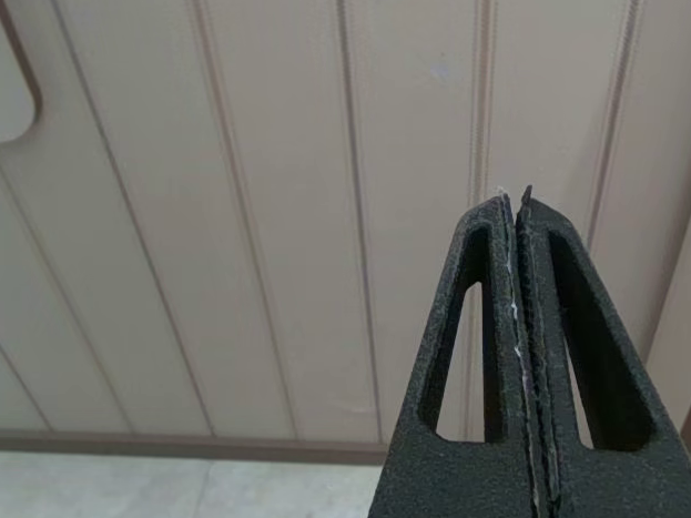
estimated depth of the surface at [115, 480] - 97.7 cm
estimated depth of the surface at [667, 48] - 55.0 cm
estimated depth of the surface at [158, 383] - 91.5 cm
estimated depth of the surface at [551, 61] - 57.5 cm
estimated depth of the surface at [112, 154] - 69.3 cm
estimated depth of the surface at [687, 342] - 63.3 cm
